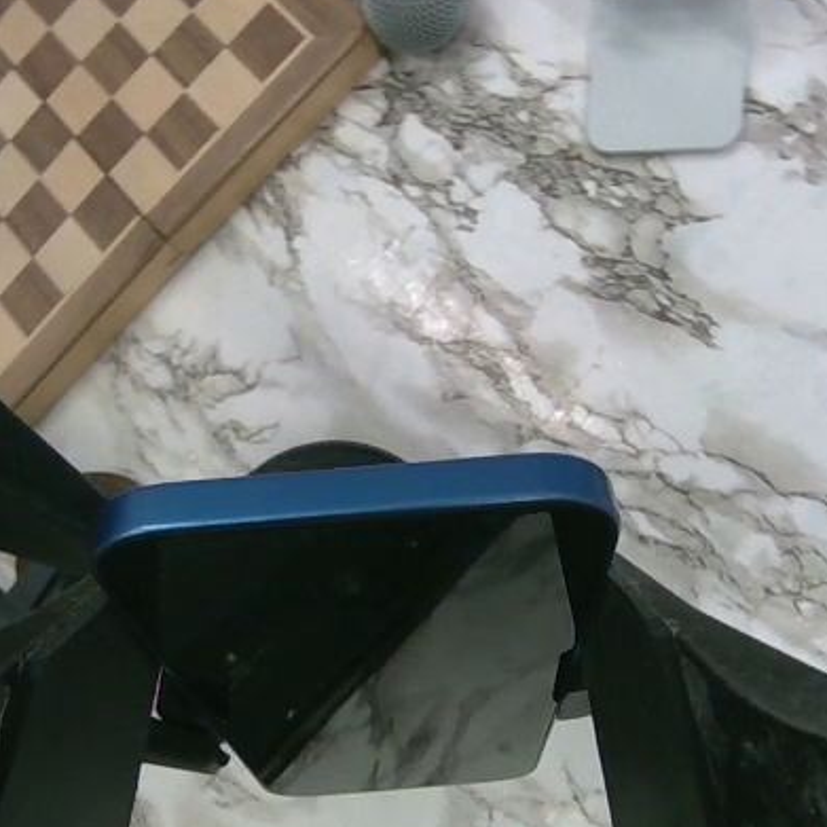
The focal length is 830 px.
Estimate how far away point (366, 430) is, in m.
0.40
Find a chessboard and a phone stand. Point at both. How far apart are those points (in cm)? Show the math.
Chessboard: at (24, 123), depth ≈ 44.1 cm
Phone stand: at (667, 34), depth ≈ 37.1 cm
Offset in the image plane ≈ 32.3 cm
Depth offset = 44.1 - 37.1 = 7.0 cm
Total distance = √(offset in the image plane² + depth offset²) = √(32.3² + 7.0²) = 33.0 cm
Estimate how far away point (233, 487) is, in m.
0.11
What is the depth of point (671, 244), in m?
0.37
